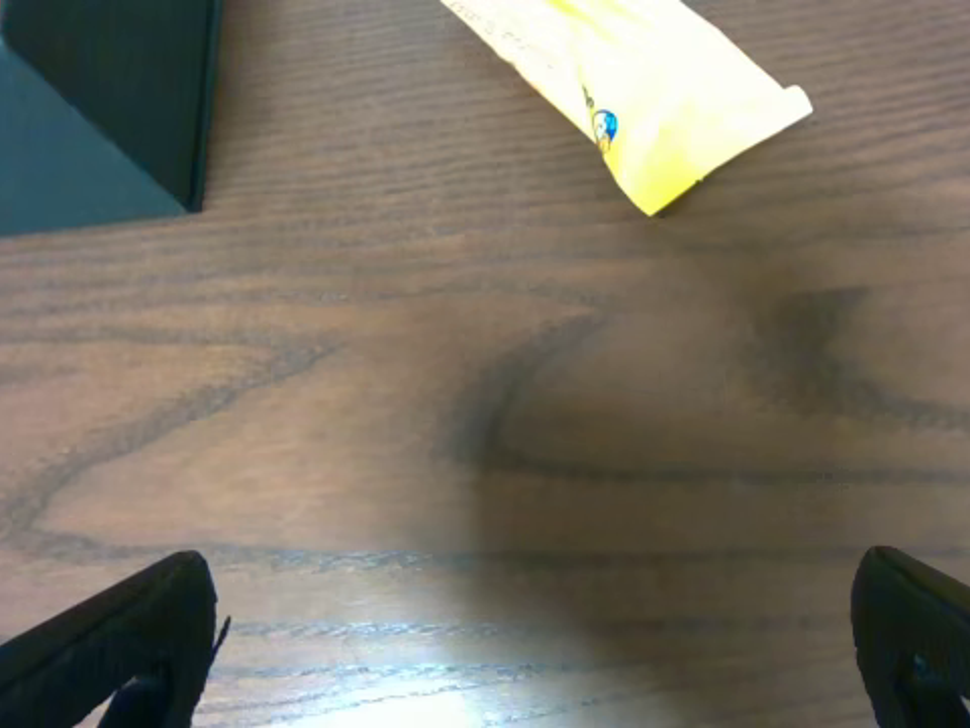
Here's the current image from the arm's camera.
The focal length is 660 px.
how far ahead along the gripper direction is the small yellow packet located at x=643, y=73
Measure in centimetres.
13.5 centimetres
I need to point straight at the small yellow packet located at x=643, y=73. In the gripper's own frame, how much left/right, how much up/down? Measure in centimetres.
right by 3.4 centimetres, up by 6.8 centimetres
